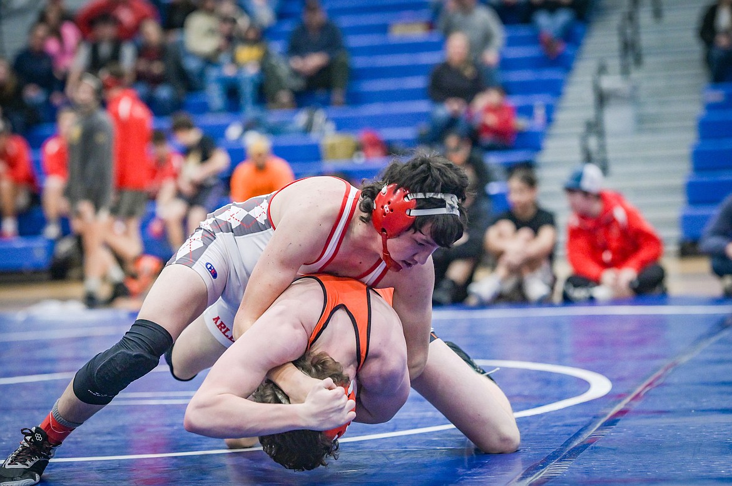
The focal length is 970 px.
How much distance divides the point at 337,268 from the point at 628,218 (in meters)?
4.09

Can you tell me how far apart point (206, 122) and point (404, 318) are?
8.58m

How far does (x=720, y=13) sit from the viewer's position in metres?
10.3

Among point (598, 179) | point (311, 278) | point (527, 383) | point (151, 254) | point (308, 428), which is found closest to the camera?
point (308, 428)

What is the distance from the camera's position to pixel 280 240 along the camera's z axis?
305 cm

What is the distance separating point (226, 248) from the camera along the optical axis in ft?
11.6

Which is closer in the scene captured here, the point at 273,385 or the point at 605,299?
the point at 273,385

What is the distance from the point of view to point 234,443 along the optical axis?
141 inches

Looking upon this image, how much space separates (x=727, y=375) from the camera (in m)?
4.29

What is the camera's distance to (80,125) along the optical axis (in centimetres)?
844

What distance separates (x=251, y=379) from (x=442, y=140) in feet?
22.1

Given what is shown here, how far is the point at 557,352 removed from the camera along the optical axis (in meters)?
5.14

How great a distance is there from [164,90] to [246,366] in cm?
948

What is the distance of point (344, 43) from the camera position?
38.4ft

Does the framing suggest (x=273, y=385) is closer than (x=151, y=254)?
Yes

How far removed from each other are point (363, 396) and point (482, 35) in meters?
8.24

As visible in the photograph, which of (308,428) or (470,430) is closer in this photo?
(308,428)

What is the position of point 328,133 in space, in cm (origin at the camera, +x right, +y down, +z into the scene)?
(-42, -121, 1073)

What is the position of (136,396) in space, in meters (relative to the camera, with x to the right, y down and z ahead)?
(-1.09, 0.73, 4.62)

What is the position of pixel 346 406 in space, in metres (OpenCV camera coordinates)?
(-0.05, 0.46, 2.73)

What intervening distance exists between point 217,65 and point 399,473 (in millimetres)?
9581

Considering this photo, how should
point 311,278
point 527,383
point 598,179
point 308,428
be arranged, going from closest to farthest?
point 308,428 → point 311,278 → point 527,383 → point 598,179

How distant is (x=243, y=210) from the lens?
364 centimetres
